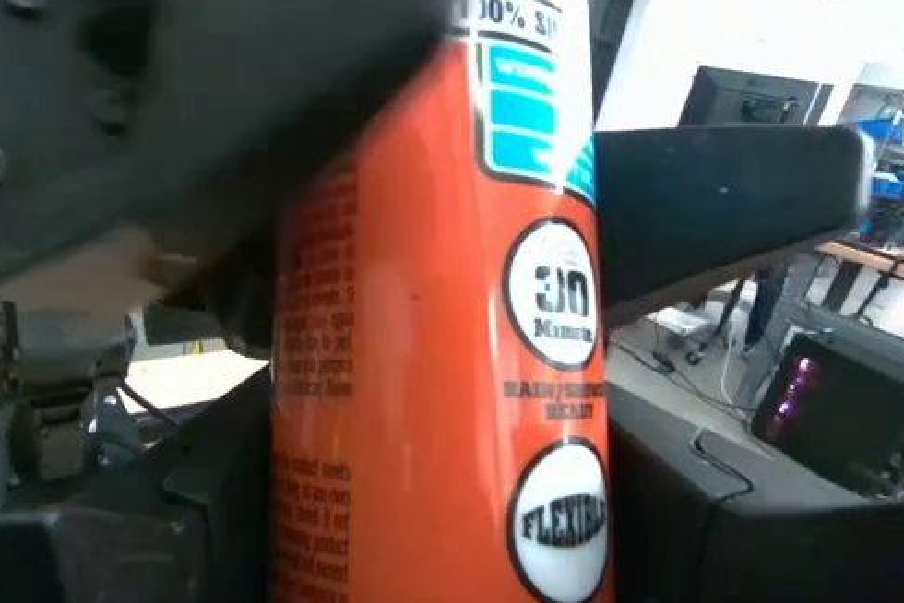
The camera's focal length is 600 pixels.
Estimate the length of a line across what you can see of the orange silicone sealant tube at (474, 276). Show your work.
Real size ≈ 3.9 cm
Edge pixels: (279, 276), (598, 276)
Size in pixels = 598 - 279 = 319 px
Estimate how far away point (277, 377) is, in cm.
7.6
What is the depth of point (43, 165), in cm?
6.6
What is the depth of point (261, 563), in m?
0.08
